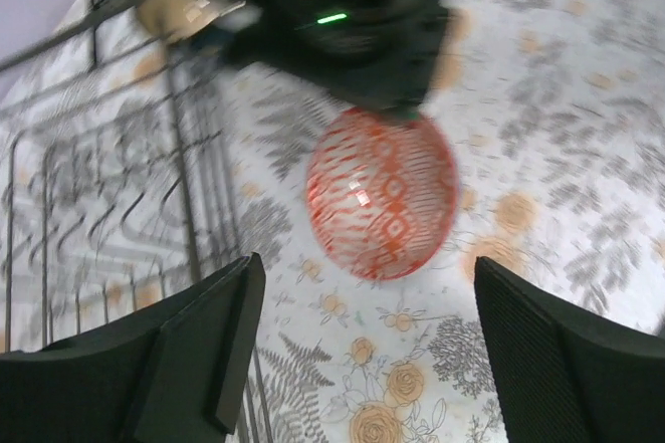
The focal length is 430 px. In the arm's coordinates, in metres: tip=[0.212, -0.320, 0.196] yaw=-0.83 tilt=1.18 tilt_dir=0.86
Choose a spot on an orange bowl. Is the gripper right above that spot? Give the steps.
Orange bowl: at (384, 177)
Spot straight below the gripper: (436, 300)
Gap right in the picture: about -0.028 m
Gap up in the picture: about 0.082 m
Picture right, in the arm's axes = (cos(yaw), sin(yaw)) = (cos(-0.83), sin(-0.83)) = (0.675, -0.738)
Picture up, in the arm's axes = (-sin(yaw), cos(yaw)) = (0.738, 0.675)
Move = gap right * picture right + gap up * picture up = -0.028 * (0.675, -0.738) + 0.082 * (0.738, 0.675) = (0.042, 0.076) m
New position = tip + move = (0.212, -0.320) + (0.042, 0.076) = (0.254, -0.244) m
Length of the move = sqrt(0.042^2 + 0.076^2) = 0.087 m
Lined up (within 0.02 m)? 0.087 >= 0.02, so no
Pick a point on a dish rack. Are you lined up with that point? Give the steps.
Dish rack: at (99, 221)
Spot straight below the gripper: (436, 300)
Gap right in the picture: about -0.339 m
Gap up in the picture: about 0.083 m
Picture right, in the arm's axes = (cos(yaw), sin(yaw)) = (cos(-0.83), sin(-0.83)) = (0.675, -0.738)
Picture up, in the arm's axes = (-sin(yaw), cos(yaw)) = (0.738, 0.675)
Move = gap right * picture right + gap up * picture up = -0.339 * (0.675, -0.738) + 0.083 * (0.738, 0.675) = (-0.168, 0.306) m
New position = tip + move = (0.212, -0.320) + (-0.168, 0.306) = (0.044, -0.014) m
Length of the move = sqrt((-0.168)^2 + 0.306^2) = 0.349 m
Lined up (within 0.02 m)? 0.349 >= 0.02, so no
